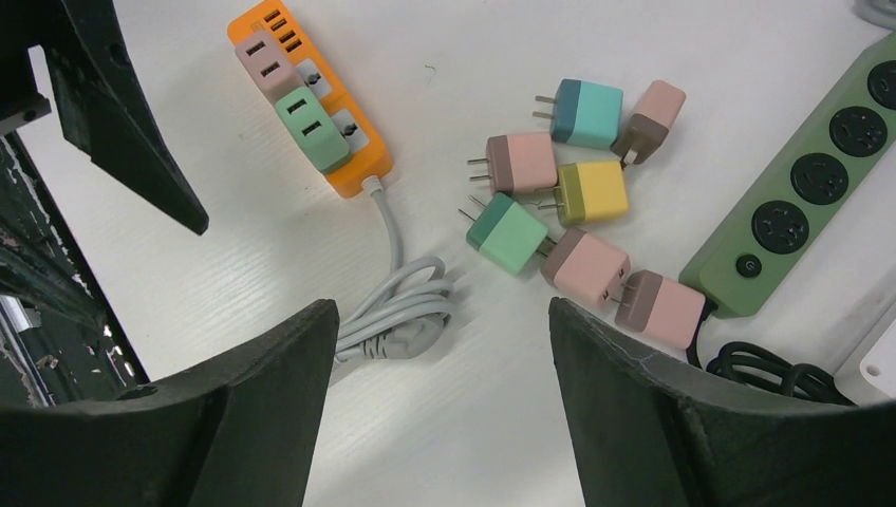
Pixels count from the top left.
Scanning the photo bottom row first and moving up, which gets encountered earlier, the pink-brown plug at pixel (264,58) or the orange socket strip at pixel (359,169)? the orange socket strip
Turning the camera which way, left or right, would succeed in moving the pink-brown plug at pixel (264,58) toward the centre of the frame? left
Looking at a transparency of this image from the side where it reads correctly, is the green power strip at pixel (814,180) to the right or left? right
A scan reads the image's pixels row by row starting from the top. Which does it reach first, the orange socket strip at pixel (359,169) or the pink-brown plug at pixel (264,58)? the pink-brown plug
Placing cropped thumbnails of the green power strip at pixel (814,180) and the pink-brown plug at pixel (264,58) side by side in their original left-to-right order, which would be at the right end, the green power strip at pixel (814,180) or the pink-brown plug at pixel (264,58)? the green power strip
